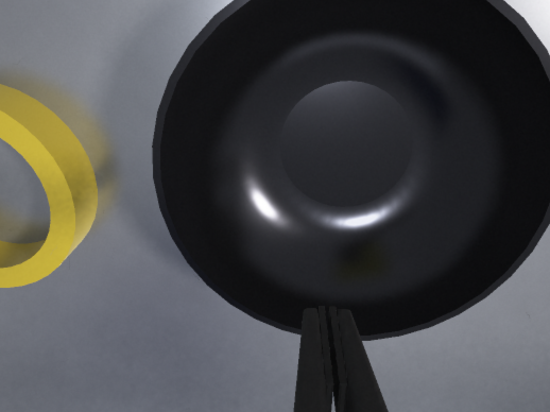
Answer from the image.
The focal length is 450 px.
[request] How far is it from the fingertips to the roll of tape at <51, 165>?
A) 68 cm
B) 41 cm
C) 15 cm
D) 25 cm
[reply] C
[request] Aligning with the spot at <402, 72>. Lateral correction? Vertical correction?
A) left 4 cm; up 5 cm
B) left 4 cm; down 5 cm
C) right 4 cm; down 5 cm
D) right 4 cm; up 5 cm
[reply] D
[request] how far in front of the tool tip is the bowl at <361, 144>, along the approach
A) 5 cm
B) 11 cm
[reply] B
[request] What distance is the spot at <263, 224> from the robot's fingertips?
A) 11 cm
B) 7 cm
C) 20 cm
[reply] A
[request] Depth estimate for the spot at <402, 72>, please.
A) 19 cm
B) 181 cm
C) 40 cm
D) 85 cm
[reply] A
